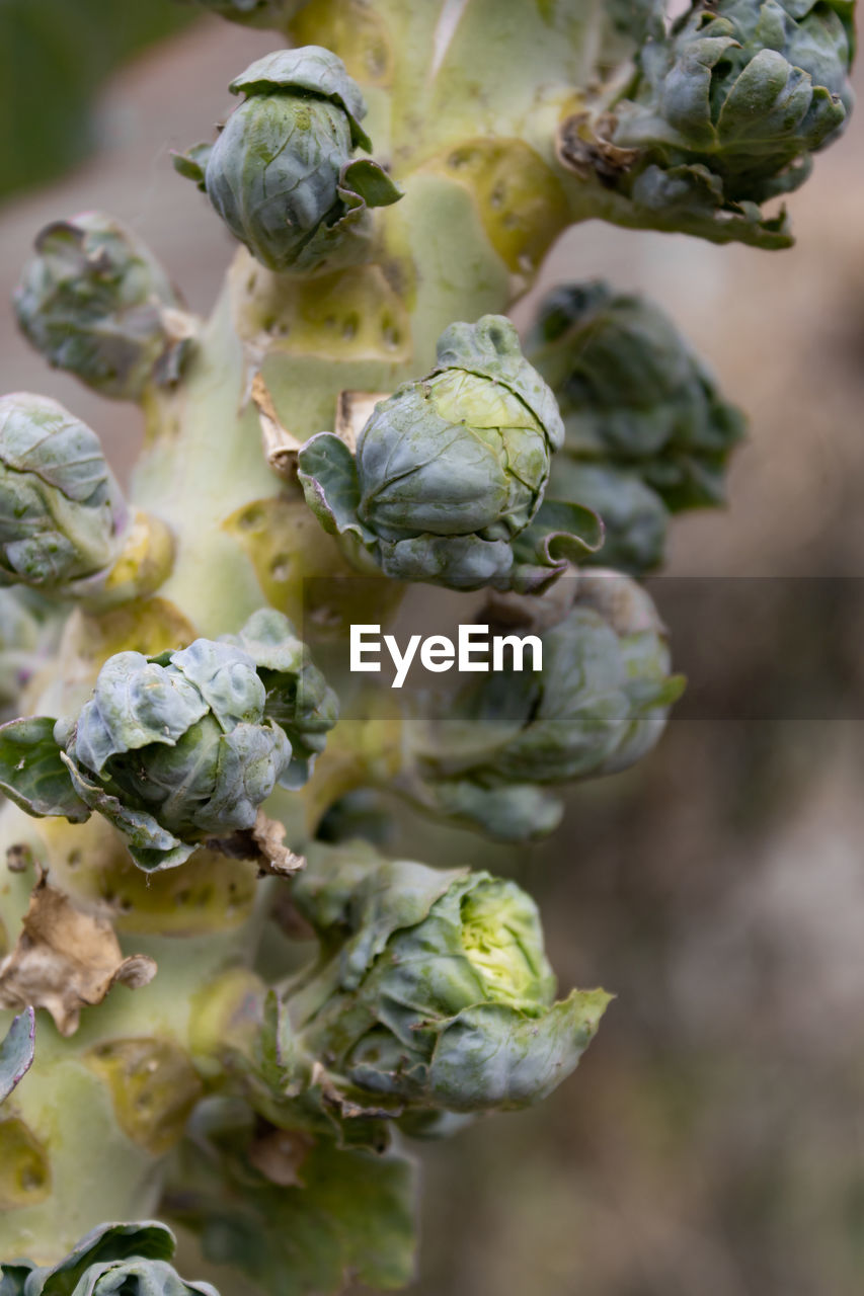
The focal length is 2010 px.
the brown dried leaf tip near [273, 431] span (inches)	0.6
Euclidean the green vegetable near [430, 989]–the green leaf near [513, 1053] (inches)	0.6
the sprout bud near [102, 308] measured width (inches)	0.9
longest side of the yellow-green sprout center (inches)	0.8
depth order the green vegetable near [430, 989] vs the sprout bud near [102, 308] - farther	sprout bud
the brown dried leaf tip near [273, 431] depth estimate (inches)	11.4
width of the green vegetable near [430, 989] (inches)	1.5
